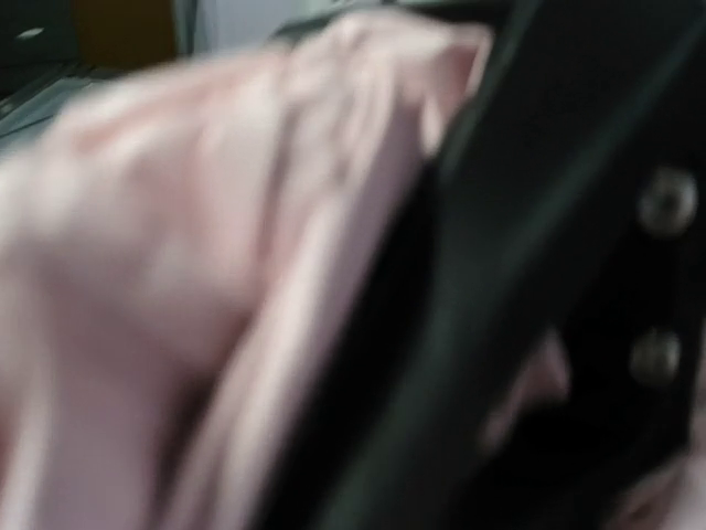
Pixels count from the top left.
In this image, the depth of pixel (x=32, y=125) is roughly 70.1 cm.
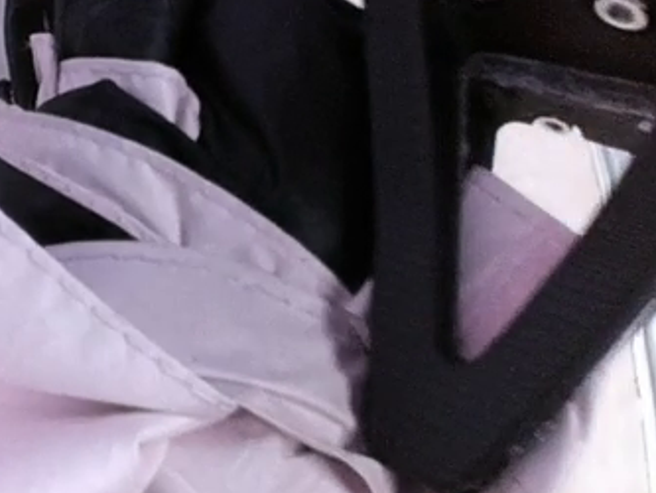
In this image, the depth of pixel (x=639, y=393) is roughly 25.1 cm.
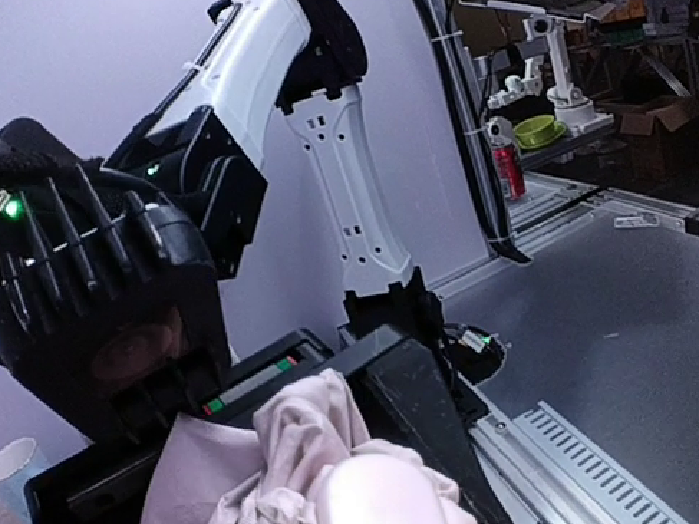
In this image, the depth of pixel (x=579, y=112) is roughly 120.8 cm.
